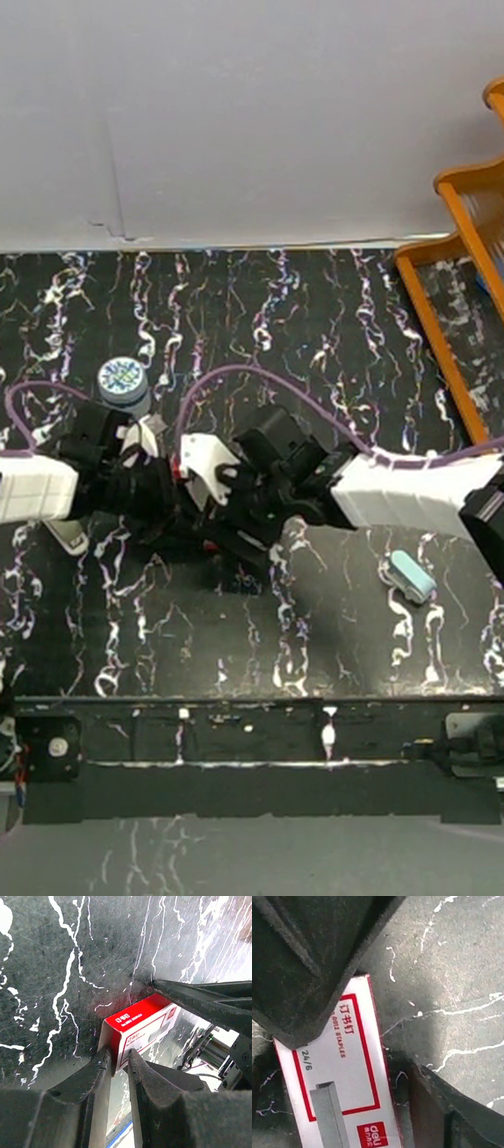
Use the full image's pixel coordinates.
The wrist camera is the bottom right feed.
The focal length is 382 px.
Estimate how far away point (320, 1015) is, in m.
0.120
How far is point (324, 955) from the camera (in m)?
0.101
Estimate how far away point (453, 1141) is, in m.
0.088
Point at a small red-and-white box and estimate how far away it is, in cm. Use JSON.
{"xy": [342, 1077], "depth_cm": 13.9}
